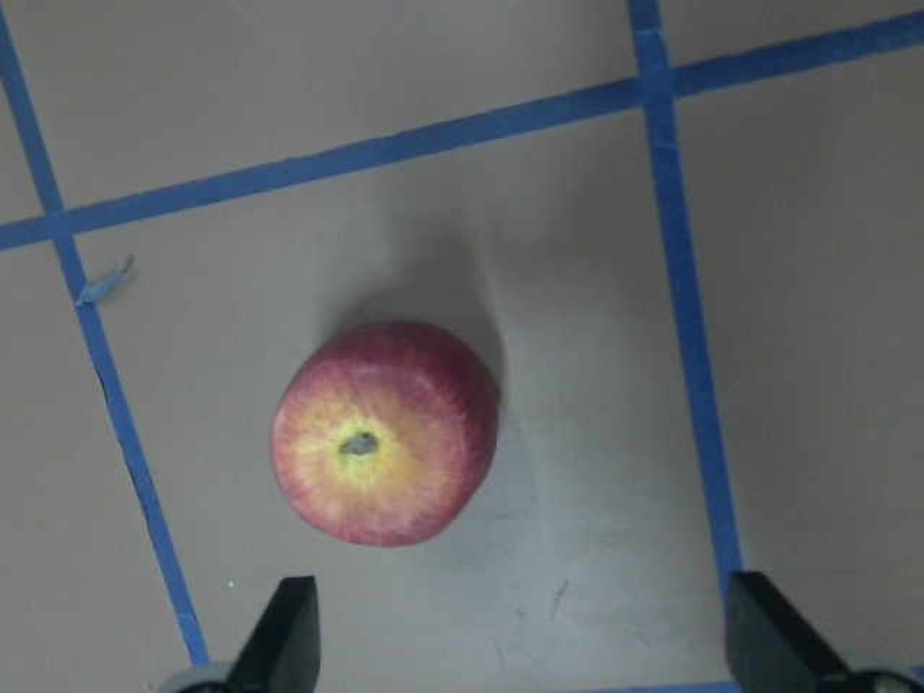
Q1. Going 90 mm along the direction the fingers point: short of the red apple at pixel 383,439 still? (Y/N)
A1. N

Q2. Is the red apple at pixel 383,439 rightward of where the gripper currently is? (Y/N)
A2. N

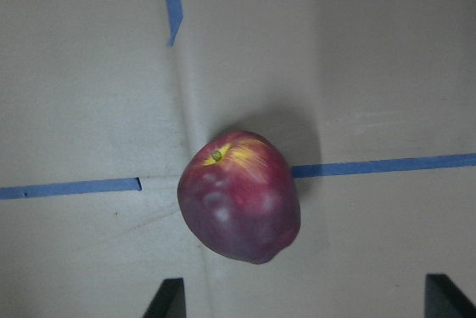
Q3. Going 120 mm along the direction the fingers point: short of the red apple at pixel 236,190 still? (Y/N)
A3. N

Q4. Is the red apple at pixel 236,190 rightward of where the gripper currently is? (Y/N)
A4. N

